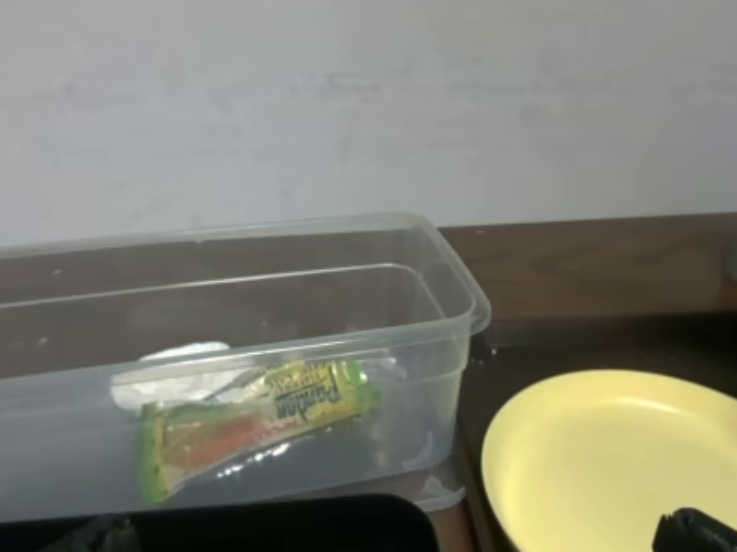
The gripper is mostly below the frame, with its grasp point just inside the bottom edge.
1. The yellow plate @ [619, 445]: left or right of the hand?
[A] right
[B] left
[A] right
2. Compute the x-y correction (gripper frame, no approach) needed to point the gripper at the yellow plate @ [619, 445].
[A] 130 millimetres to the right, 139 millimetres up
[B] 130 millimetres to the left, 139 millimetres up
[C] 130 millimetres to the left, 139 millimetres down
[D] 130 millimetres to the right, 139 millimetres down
[D] 130 millimetres to the right, 139 millimetres down
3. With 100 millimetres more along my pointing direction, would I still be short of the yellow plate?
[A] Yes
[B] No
[A] Yes
